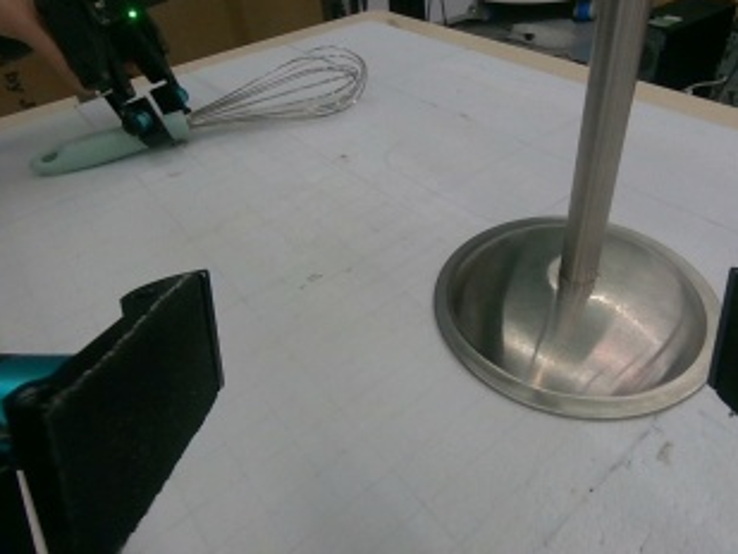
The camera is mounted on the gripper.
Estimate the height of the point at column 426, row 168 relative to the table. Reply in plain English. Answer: Measured up from the table, the point at column 426, row 168 is at 0.0 inches.
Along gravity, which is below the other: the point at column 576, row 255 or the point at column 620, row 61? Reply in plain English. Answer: Of the point at column 576, row 255 and the point at column 620, row 61, the point at column 576, row 255 is lower.
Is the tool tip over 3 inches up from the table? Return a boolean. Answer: true
